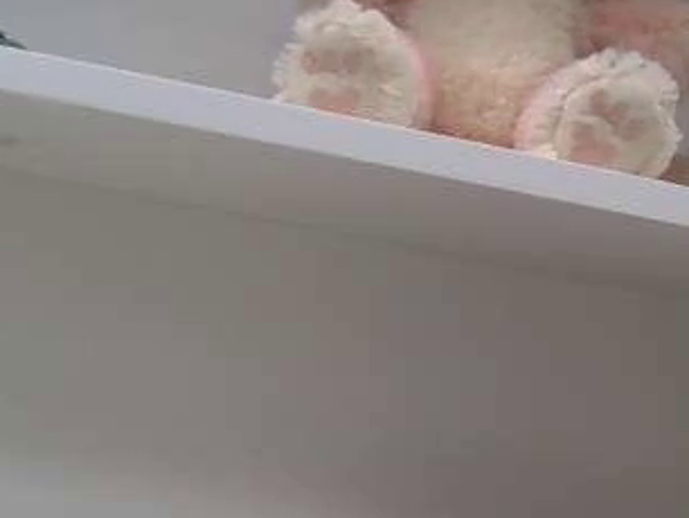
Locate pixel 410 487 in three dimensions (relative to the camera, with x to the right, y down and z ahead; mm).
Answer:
(46, 158, 600)

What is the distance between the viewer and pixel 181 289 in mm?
617

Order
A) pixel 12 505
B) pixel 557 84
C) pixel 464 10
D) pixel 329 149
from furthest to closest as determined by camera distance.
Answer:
pixel 12 505, pixel 464 10, pixel 557 84, pixel 329 149

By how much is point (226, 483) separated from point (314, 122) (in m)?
0.309

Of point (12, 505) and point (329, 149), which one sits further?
point (12, 505)

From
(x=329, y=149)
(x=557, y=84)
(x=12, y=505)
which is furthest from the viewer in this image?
(x=12, y=505)

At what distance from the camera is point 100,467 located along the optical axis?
0.605 metres

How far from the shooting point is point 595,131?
0.403 meters

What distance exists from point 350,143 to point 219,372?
10.76 inches

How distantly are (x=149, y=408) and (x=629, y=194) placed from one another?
1.199 feet

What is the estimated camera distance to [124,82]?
1.271 feet

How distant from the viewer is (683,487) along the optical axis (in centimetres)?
59.9

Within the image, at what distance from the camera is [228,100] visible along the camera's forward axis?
386 millimetres

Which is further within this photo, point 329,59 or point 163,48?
point 163,48

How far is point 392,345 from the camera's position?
61.1 cm

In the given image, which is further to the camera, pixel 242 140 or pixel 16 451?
pixel 16 451

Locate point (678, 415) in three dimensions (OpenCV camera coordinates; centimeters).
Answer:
(24.2, 11.2, 60.5)

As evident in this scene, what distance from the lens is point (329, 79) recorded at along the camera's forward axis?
42.5 centimetres

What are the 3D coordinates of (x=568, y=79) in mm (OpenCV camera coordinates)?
(104, -83, 410)

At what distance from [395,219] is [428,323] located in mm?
123

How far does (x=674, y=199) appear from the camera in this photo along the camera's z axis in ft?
1.250

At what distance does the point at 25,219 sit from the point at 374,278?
231 mm

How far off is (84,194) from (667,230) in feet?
1.287
